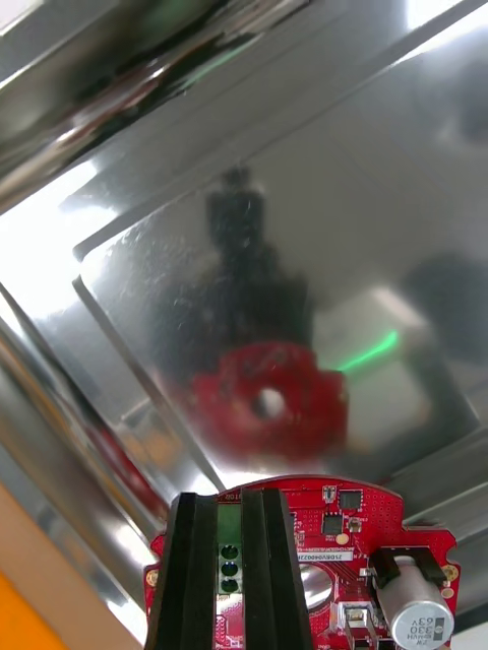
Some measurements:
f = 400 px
### Guess how far point (96,532) is from the lens. Answer in a sentence.
That's 182 mm.

### How far from point (327,117) is point (33,233)? Tell me briefly.
113 mm

### How much is the distance from point (62,222) to point (85,596)? Tell me briefly.
Around 178 mm, point to point.

### Work out which of point (110,586) and point (327,117) is closer to the camera. Answer in a sentence.
The closer one is point (327,117).

### Is point (62,222) or point (85,596) the nearer one? Answer in a sentence.
The nearer one is point (62,222).

### So how far away from us is point (33,233) in this picture? Answer in a sentence.
It's about 146 mm away.

### Point (330,126) is how far from the camera? Tell me briefly.
Approximately 137 mm.

